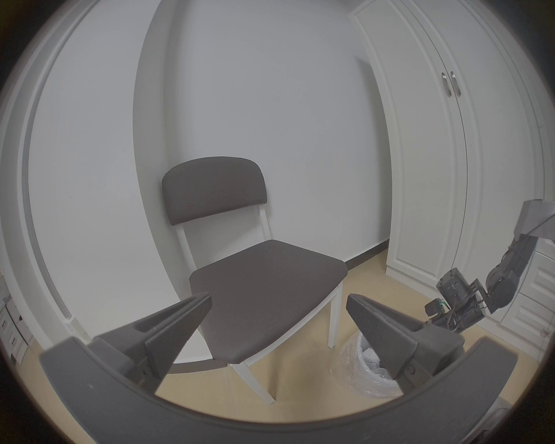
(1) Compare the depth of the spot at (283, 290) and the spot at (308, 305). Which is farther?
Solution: The spot at (283, 290) is the more distant one.
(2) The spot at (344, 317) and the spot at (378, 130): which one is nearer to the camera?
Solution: Going with the spot at (344, 317).
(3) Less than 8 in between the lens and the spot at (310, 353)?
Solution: no
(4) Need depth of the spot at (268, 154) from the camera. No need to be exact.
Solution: 25 in from the camera.
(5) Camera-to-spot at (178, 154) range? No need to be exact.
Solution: It's 20 in away.
